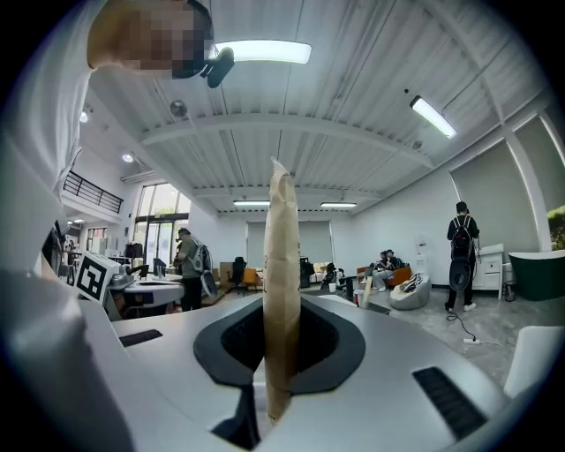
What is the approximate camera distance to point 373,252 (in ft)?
13.515

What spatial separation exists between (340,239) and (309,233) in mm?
1332

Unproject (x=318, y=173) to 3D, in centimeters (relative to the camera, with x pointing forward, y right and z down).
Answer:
(282.0, 79.8, -122.9)

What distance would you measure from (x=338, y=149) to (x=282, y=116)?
3.955ft

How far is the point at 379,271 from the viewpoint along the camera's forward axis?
3102mm

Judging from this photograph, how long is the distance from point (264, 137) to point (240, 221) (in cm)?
367.3

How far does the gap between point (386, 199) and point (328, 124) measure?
342.0cm

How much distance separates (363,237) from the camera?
466.2 centimetres

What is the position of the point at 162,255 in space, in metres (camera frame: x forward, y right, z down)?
(4.575, -5.205, 1.196)

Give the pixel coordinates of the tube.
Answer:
(282, 301)

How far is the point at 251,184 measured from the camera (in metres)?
3.148

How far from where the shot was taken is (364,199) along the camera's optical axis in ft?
13.651

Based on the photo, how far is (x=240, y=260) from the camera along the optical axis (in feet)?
14.853

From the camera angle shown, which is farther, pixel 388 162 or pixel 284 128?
pixel 388 162

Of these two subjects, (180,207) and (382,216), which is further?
(180,207)

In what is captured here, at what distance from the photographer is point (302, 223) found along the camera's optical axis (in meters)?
5.421

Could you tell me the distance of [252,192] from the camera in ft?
10.720

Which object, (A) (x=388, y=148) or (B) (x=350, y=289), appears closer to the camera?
(B) (x=350, y=289)
